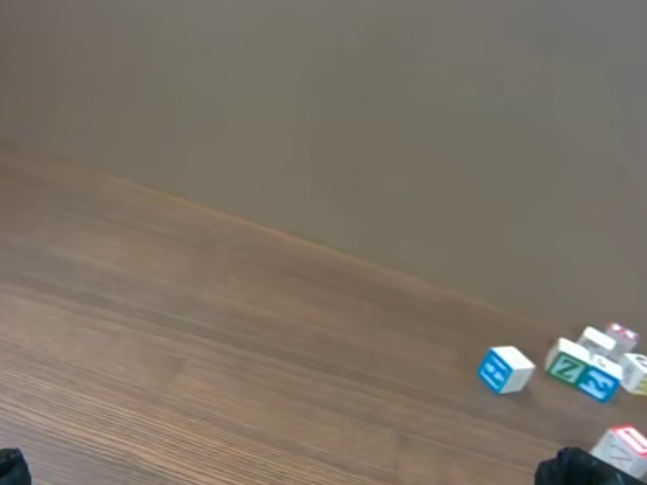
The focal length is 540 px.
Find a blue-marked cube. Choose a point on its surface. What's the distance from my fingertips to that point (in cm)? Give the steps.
Where the fingertips would meet: at (288, 478), depth ≈ 9.5 cm
Blue-marked cube: at (507, 369), depth ≈ 46.6 cm
Ahead = object depth - fingertip depth = 46.6 - 9.5 = 37.1 cm
Right of the fingertips ≈ 18.8 cm
Down from the fingertips ≈ 3.6 cm
Total distance = √(ahead² + right² + down²) = √(37.1² + 18.8² + 3.6²) = 41.7 cm
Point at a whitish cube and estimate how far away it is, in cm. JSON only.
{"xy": [624, 449], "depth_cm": 41.0}
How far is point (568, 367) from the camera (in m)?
0.520
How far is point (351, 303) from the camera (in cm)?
54.0
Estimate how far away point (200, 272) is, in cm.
50.9
